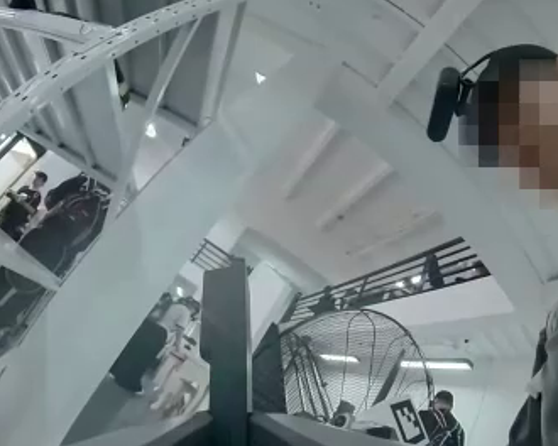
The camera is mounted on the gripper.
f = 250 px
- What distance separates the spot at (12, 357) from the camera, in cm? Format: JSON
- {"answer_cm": 38.9}
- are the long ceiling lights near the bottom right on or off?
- they're on and glowing white.
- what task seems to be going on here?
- no clear task, just people around a busy indoor space
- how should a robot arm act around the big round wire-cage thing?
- keep the gripper and any loose cables well clear of the wire cage, since they could snag on it.
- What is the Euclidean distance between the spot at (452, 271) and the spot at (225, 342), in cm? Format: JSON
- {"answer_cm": 356.4}
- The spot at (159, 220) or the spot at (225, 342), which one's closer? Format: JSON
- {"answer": "spot at (225, 342)"}
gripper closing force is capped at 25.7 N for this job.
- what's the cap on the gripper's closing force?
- the closing force is capped at 25.7 N.
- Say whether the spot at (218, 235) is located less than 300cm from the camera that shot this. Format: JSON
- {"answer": false}
